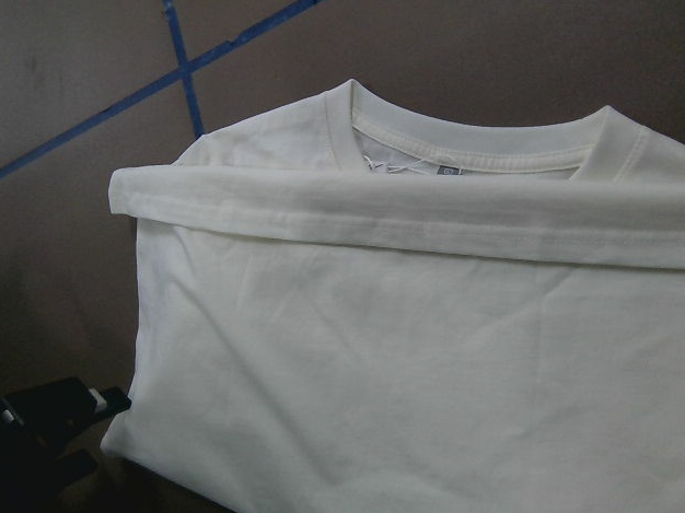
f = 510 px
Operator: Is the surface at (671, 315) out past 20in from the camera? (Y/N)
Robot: N
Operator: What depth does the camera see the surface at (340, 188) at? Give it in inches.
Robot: about 14.1in
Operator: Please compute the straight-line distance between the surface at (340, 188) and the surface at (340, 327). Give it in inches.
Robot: about 3.9in
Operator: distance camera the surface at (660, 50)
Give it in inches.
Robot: about 11.1in
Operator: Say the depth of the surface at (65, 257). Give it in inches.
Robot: about 19.1in
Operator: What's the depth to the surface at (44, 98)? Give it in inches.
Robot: about 19.5in
